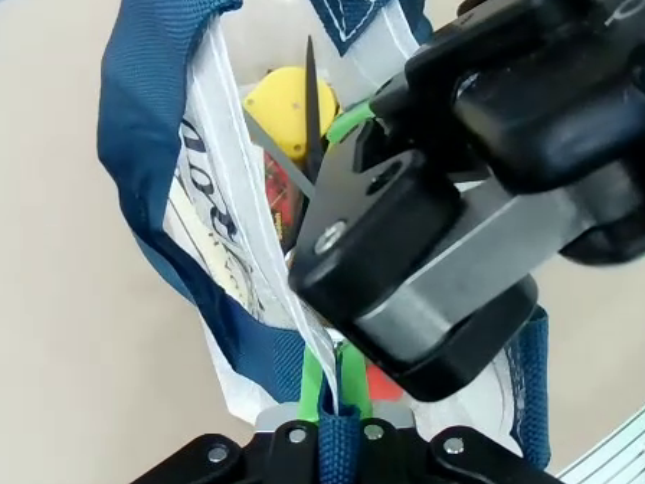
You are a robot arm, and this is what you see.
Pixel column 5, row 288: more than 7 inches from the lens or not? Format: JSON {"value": true}
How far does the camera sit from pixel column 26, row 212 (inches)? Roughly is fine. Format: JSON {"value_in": 14}
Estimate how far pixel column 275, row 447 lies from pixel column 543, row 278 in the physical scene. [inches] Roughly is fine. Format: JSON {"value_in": 14}
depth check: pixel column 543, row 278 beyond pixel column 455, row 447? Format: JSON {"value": true}
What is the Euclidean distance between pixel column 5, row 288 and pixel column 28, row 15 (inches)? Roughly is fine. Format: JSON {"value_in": 9}
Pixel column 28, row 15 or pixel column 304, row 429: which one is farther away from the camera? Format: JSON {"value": "pixel column 28, row 15"}
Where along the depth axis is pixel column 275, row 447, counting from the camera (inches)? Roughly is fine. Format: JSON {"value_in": 4}
